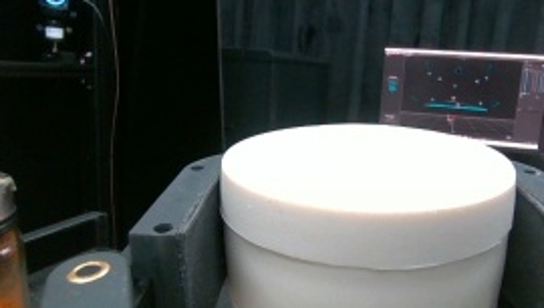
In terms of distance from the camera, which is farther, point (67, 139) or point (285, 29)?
point (285, 29)

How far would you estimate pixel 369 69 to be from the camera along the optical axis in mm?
2200

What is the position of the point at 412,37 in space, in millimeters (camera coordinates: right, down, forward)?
(688, -573, 2083)

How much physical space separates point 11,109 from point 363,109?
1.532 metres

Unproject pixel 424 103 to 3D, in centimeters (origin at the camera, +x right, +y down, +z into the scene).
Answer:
(67.1, -22.2, 186.6)

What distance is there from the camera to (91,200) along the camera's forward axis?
4.781 feet

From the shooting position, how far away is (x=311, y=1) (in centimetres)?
229.5

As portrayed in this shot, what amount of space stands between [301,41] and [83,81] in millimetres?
1250

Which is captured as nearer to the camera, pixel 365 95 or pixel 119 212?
pixel 119 212

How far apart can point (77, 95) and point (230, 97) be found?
51.5 cm

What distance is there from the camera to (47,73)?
127.9cm

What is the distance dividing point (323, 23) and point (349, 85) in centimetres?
35.7

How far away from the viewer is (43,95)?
4.369ft

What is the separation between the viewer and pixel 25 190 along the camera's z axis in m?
1.315

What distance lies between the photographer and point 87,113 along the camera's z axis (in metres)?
1.420

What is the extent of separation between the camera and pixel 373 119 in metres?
2.214
